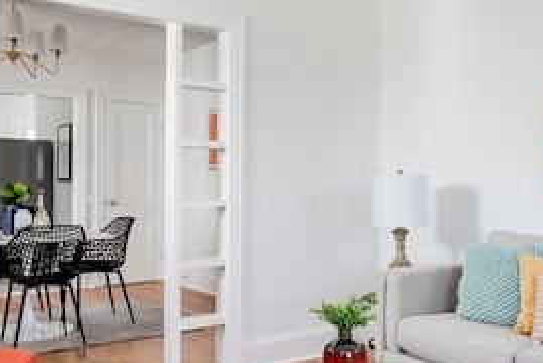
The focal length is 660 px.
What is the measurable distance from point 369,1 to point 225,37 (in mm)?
1202

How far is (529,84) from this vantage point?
3678 mm

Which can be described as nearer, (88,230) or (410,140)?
(410,140)

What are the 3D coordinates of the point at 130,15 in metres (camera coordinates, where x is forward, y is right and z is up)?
(3.87, -0.75, 0.92)

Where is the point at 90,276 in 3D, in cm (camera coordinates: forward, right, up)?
(759, -193, -105)

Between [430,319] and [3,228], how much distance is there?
437 cm

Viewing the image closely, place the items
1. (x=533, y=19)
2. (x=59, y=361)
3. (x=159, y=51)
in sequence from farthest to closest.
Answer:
(x=159, y=51) > (x=59, y=361) > (x=533, y=19)

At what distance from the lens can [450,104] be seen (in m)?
4.20

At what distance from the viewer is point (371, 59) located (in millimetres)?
4744

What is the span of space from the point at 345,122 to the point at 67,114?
175 inches

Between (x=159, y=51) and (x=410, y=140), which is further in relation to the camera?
(x=159, y=51)

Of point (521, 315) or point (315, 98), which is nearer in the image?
point (521, 315)

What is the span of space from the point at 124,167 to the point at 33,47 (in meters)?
2.21

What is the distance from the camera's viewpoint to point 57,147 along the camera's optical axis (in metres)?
8.11

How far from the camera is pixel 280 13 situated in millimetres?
4347

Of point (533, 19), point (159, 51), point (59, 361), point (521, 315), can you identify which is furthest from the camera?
point (159, 51)

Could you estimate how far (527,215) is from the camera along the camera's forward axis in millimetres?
3650

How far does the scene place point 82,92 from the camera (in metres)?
7.35

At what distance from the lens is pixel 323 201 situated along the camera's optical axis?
14.8ft

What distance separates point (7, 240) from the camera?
514 centimetres

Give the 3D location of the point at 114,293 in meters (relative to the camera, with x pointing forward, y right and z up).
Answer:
(7.09, -1.57, -1.15)

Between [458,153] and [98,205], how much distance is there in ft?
14.9

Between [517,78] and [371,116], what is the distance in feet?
4.01
